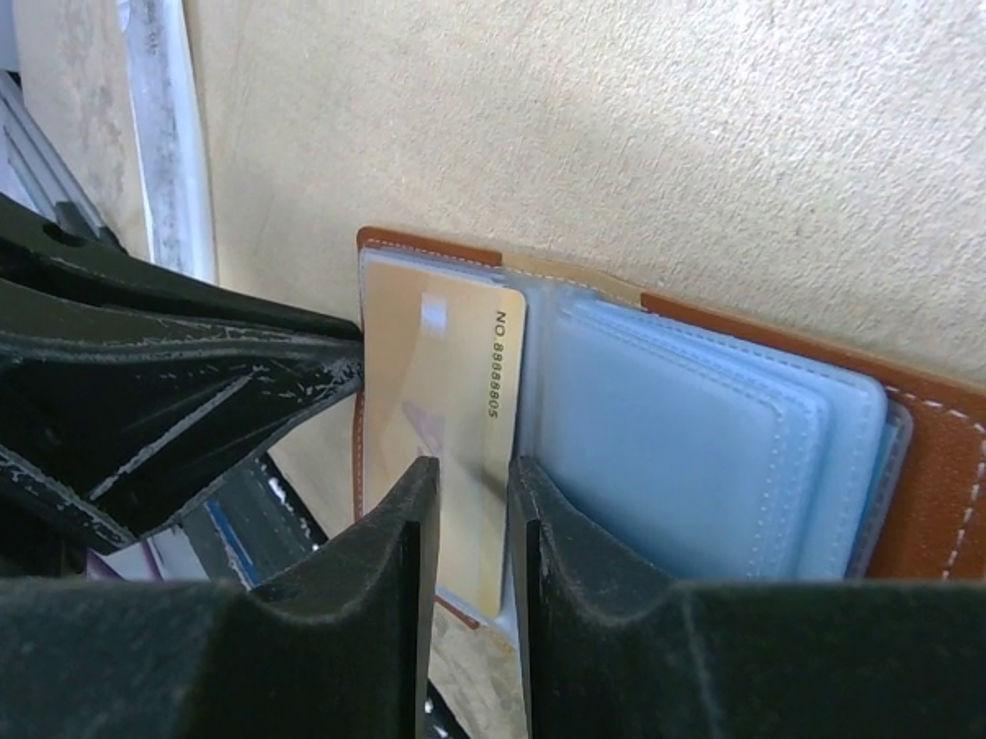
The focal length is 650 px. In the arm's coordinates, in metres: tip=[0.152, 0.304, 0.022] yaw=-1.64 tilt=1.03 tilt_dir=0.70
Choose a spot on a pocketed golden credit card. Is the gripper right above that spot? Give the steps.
Pocketed golden credit card: pixel (443, 334)
Going straight down, the gripper lands at: (492, 463)
Offset right in the image ≈ -0.014 m
Offset up in the image ≈ 0.030 m
Image right, in the arm's axes = (cos(yaw), sin(yaw)) = (cos(-1.64), sin(-1.64)) = (-0.069, -0.998)
Image up, in the arm's axes = (-sin(yaw), cos(yaw)) = (0.998, -0.069)
Move = offset right × image right + offset up × image up = -0.014 × (-0.069, -0.998) + 0.030 × (0.998, -0.069) = (0.031, 0.012) m
New position = tip + move = (0.152, 0.304) + (0.031, 0.012) = (0.183, 0.316) m
Distance to move = √(0.031² + 0.012²) = 0.033 m
Lined up (within 0.02 m)? 0.033 ≥ 0.02, so no
